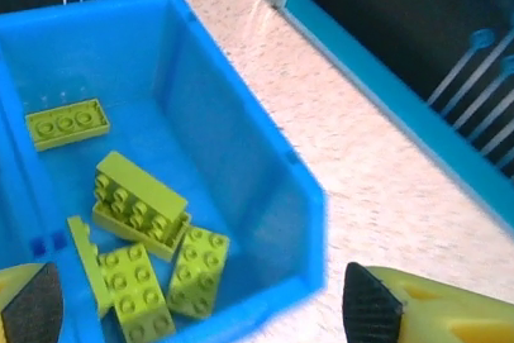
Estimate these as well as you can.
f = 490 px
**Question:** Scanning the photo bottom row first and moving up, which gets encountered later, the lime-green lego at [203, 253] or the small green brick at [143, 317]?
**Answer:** the lime-green lego

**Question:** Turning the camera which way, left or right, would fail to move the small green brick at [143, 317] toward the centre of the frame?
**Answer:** right

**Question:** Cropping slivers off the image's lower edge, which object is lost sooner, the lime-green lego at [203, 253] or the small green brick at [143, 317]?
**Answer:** the small green brick

